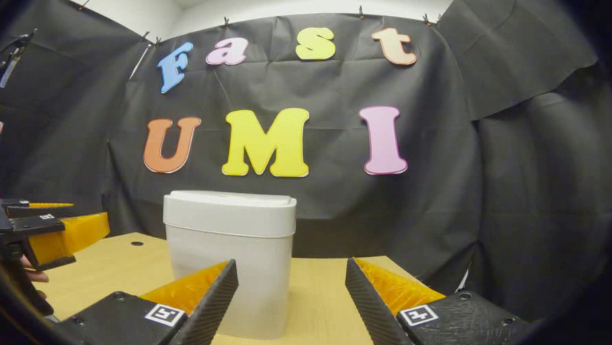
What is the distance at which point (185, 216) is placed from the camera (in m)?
0.27

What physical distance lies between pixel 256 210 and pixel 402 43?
1084 mm

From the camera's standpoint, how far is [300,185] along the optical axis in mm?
838

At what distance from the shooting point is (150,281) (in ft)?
1.41

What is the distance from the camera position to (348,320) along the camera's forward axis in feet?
1.23

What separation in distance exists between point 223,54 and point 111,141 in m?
0.85

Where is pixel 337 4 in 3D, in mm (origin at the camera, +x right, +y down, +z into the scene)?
(218, -1172, 964)

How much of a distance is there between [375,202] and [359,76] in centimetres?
61.4

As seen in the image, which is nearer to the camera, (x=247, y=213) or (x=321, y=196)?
(x=247, y=213)

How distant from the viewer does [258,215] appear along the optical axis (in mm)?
276

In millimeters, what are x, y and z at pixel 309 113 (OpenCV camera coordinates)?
(17, -274, 871)

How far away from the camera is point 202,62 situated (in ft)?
3.12

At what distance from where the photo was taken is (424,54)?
77.3cm

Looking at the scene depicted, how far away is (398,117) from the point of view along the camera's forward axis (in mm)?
798

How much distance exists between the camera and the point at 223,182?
85.7 cm

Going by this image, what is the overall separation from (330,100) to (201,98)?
60.6 cm

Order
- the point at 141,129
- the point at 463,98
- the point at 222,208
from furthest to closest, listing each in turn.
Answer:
the point at 141,129, the point at 463,98, the point at 222,208

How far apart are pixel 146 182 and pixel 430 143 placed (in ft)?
4.21

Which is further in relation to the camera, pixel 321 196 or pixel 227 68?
pixel 227 68

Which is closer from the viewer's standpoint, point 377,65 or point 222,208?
point 222,208

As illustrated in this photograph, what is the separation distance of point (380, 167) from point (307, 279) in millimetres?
511

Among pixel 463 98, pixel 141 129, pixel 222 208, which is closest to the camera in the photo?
pixel 222 208

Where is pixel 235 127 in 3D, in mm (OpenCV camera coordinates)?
(-298, -215, 881)
